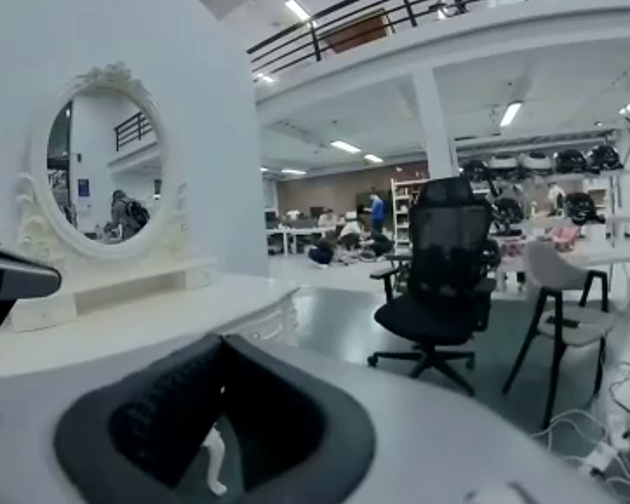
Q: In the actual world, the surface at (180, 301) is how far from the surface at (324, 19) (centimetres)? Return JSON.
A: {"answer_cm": 470.5}
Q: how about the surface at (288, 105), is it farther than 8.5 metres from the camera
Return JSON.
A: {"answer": false}
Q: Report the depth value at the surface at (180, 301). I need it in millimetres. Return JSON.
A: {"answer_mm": 766}
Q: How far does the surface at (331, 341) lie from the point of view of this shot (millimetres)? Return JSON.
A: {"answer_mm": 2360}
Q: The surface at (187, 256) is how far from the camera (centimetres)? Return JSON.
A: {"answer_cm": 100.5}
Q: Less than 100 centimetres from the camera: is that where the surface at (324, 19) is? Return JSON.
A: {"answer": false}
